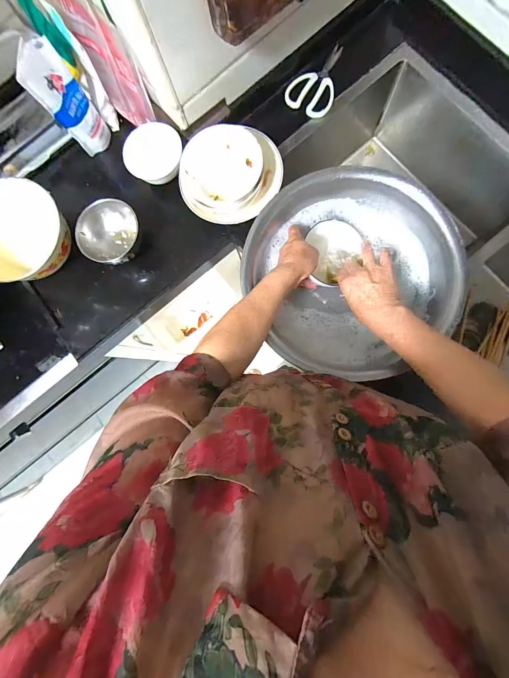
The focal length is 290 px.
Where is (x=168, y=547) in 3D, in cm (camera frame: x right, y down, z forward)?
(-4.9, 11.9, 16.7)

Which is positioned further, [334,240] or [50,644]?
[334,240]

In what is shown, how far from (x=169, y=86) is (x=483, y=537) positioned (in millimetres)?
685

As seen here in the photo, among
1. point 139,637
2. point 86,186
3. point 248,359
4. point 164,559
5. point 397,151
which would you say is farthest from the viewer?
point 397,151

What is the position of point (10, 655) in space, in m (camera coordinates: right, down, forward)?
(-0.108, 0.140, 0.130)

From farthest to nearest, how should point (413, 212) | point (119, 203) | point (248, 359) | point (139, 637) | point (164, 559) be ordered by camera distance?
point (119, 203), point (413, 212), point (248, 359), point (164, 559), point (139, 637)

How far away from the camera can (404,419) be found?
267 mm

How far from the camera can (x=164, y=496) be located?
0.19 m

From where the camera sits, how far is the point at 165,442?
240 millimetres

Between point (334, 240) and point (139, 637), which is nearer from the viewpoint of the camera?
point (139, 637)

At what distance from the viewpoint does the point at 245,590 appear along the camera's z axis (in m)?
0.15

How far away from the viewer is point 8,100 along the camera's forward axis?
62.3cm

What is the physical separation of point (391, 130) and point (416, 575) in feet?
3.08

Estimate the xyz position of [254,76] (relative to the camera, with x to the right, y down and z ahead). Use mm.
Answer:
(0, -506, 563)

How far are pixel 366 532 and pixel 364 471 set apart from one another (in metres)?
0.05

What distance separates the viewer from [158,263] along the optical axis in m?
0.64

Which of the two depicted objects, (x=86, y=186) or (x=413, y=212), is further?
(x=86, y=186)

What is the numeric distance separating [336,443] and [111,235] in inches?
22.67

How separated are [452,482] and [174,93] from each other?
2.152ft

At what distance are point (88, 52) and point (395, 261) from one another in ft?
2.15

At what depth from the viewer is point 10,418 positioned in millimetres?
613

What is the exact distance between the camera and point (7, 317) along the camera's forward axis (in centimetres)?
59.6

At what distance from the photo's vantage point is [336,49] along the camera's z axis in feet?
2.01
